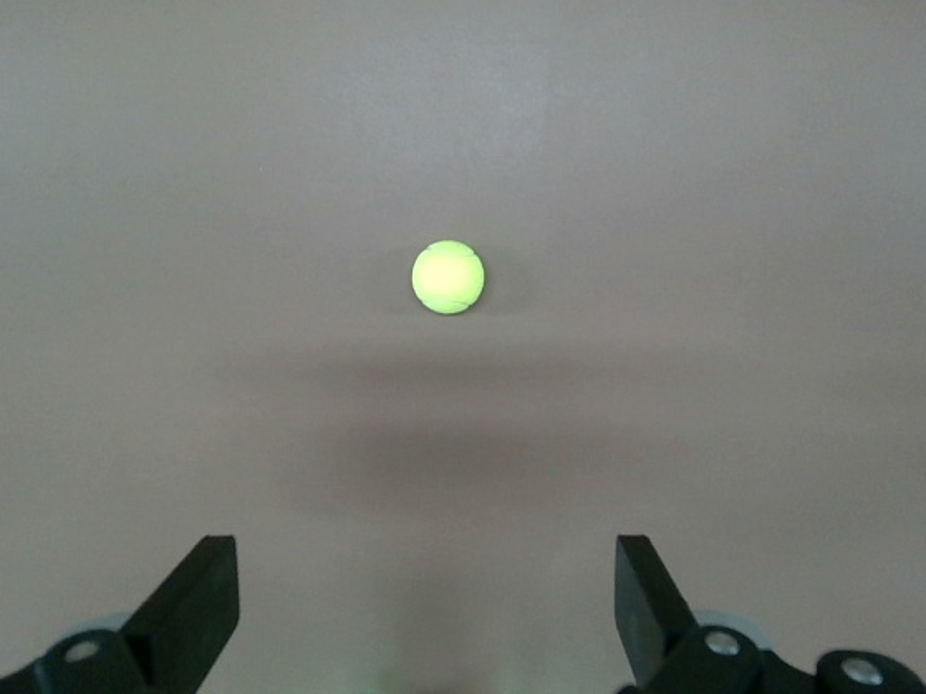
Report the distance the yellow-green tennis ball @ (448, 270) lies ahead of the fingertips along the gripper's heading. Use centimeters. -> That'd be 40.9 cm.
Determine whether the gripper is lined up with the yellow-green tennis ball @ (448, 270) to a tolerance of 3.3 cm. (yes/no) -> No.
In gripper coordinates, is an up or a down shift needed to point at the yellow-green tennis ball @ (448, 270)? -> The gripper should go up.
